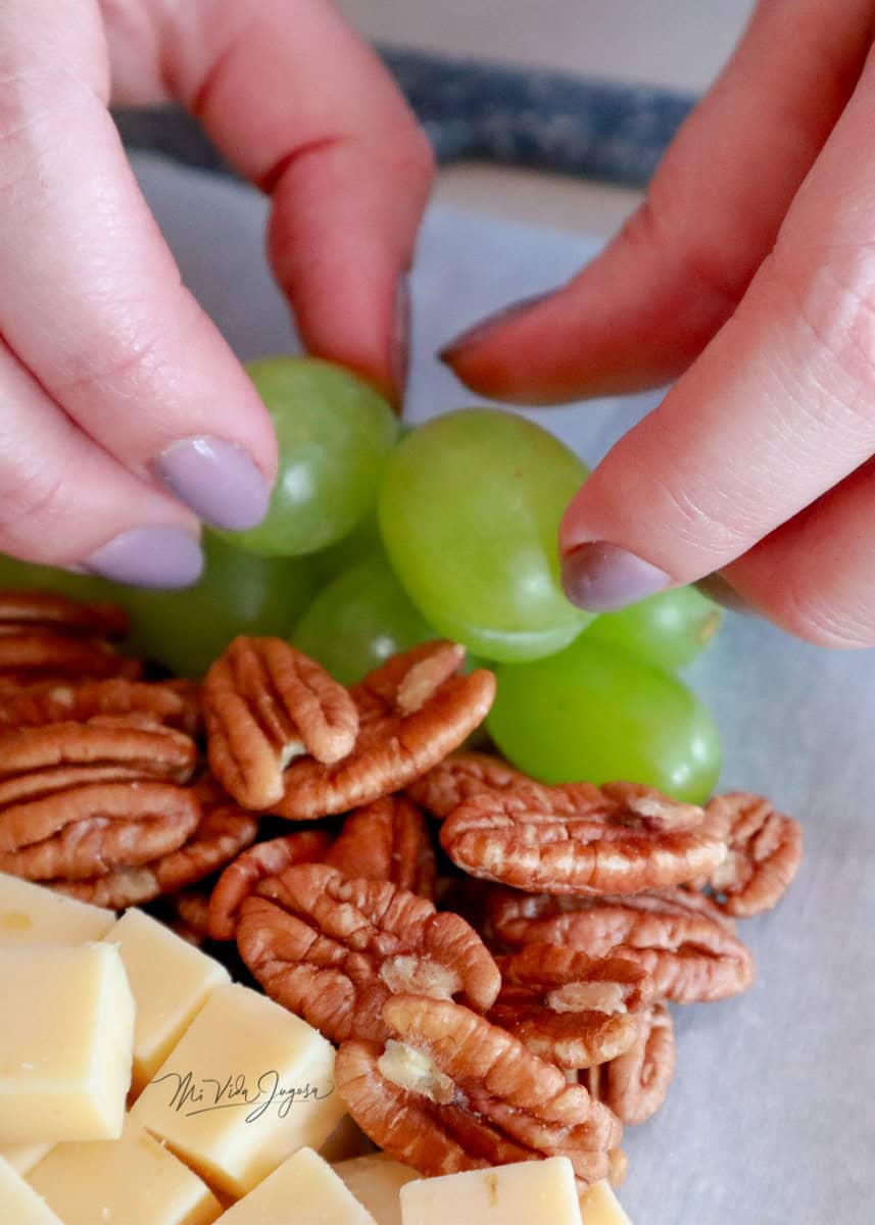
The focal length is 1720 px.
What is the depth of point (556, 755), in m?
0.191
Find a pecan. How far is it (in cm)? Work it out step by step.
Location: (467, 1095)
Endpoints: (337, 1054), (617, 1144)
Size in pixels = sqrt((617 - 337)^2 + (1144 - 1054)^2) = 294 px
Real size: about 2.8 cm
Depth = focal length * real size / size in pixels = 1720 * 2.8 / 294 = 16.4 cm
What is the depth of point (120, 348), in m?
0.165
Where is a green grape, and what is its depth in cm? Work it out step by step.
Location: (483, 531)
Endpoints: (453, 412), (515, 657)
Size in pixels = sqrt((515 - 453)^2 + (657 - 412)^2) = 253 px
Real size: about 2.7 cm
Depth = focal length * real size / size in pixels = 1720 * 2.7 / 253 = 18.4 cm
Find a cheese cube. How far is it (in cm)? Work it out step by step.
Location: (242, 1089)
Endpoints: (181, 1156), (305, 1023)
Size in pixels = sqrt((305 - 181)^2 + (1156 - 1023)^2) = 182 px
Real size: about 1.7 cm
Depth = focal length * real size / size in pixels = 1720 * 1.7 / 182 = 16.1 cm
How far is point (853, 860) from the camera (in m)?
0.198
